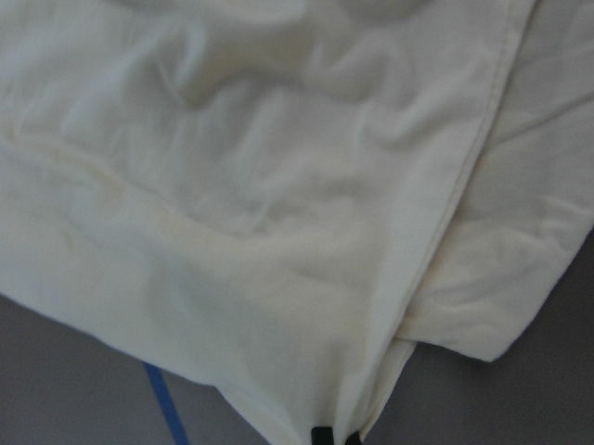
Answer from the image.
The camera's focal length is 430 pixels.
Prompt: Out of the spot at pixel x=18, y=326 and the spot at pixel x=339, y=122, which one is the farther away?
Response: The spot at pixel x=18, y=326 is deeper.

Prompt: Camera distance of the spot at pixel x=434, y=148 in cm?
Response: The camera is 17.8cm from the spot at pixel x=434, y=148.

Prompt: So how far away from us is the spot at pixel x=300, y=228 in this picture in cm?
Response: Roughly 19.1cm from the viewpoint.

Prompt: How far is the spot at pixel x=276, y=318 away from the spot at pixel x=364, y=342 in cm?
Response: ~3.8cm

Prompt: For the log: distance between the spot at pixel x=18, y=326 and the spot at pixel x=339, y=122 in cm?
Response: Straight line: 24.1cm.

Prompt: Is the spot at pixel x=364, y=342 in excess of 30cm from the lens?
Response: no

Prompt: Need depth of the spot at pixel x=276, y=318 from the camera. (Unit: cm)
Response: It's 18.3cm away.

